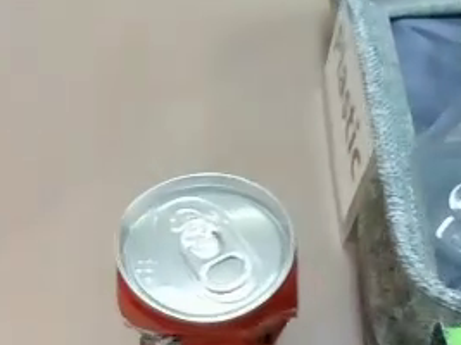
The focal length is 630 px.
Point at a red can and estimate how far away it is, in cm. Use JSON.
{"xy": [206, 245], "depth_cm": 17.5}
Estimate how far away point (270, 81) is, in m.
0.386
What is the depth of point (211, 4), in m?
0.443
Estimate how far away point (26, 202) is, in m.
0.348
